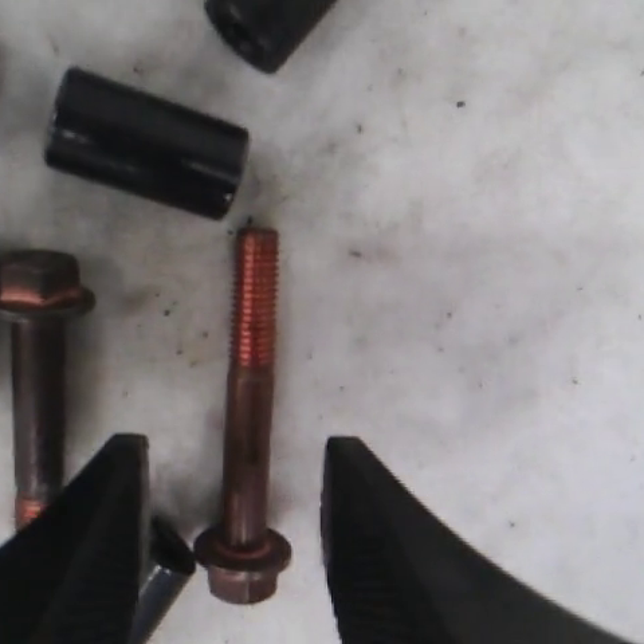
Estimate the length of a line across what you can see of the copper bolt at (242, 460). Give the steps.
Actual size ≈ 7.6 cm
Endpoints: (242, 228), (242, 604)
Apparent size = 604 − 228 = 376 px
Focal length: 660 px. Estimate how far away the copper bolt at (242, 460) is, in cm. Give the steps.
Distance = focal length × actual size ÷ apparent size = 660 × 7.6 ÷ 376 = 13.3 cm
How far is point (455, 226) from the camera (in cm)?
14.1
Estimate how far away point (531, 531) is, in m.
0.16
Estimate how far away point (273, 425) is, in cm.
14.5
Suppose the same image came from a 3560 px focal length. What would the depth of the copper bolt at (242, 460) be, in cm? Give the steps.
Distance = focal length × actual size ÷ apparent size = 3560 × 7.6 ÷ 376 = 72.0 cm
